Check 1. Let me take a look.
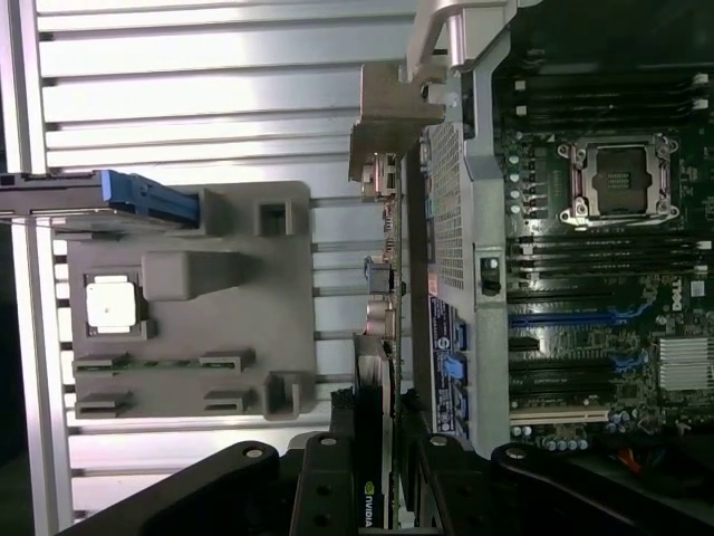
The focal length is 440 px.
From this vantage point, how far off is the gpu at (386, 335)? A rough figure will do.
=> Depth: 15 cm.
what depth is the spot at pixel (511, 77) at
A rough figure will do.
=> The depth is 36 cm.
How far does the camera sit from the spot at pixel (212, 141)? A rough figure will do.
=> Its depth is about 39 cm.
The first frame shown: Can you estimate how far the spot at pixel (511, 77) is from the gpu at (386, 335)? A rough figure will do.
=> Estimated: 30 cm.
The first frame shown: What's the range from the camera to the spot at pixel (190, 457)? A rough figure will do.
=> The spot at pixel (190, 457) sits about 40 cm away.
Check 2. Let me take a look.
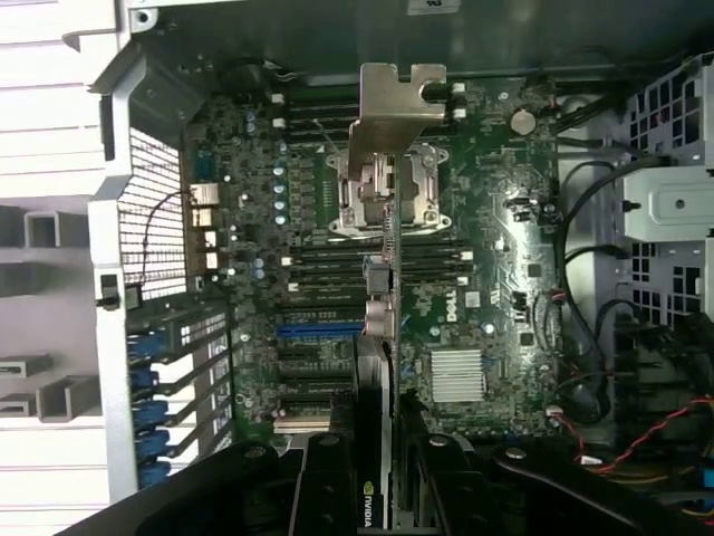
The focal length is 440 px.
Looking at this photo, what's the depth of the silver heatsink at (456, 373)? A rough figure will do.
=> Around 37 cm.
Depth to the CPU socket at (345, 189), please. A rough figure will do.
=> It's about 37 cm away.
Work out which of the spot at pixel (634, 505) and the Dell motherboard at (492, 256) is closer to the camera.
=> The spot at pixel (634, 505), by the look of it.
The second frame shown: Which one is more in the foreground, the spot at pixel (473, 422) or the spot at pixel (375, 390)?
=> I'd say the spot at pixel (375, 390).
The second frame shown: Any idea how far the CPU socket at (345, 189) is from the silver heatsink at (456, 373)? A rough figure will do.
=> 18 cm or so.
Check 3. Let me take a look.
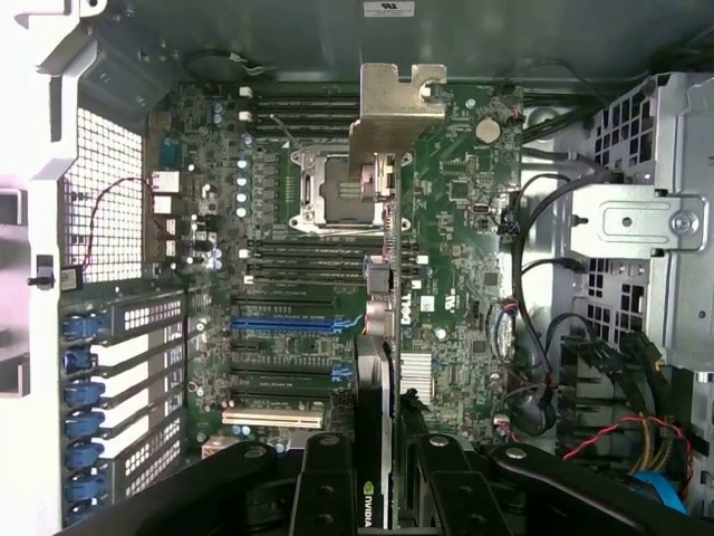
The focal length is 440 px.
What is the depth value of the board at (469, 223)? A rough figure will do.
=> I'd say 37 cm.
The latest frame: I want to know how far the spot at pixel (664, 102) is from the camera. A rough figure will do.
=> 28 cm from the camera.
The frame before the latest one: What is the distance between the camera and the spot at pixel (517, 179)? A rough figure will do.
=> Approximately 37 cm.
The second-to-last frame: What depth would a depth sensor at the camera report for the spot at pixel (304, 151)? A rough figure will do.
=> Roughly 37 cm.
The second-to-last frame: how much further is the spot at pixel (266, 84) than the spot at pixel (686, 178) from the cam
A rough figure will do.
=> The gap is 8 cm.
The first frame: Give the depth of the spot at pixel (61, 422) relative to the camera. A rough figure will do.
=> Around 40 cm.
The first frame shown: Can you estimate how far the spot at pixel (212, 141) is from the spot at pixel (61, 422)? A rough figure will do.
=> About 30 cm.
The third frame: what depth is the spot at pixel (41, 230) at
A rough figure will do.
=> It's about 24 cm away.
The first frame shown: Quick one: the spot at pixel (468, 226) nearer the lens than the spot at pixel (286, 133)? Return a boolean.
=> true
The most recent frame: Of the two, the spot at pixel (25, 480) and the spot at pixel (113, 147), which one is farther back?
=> The spot at pixel (25, 480) is further away.
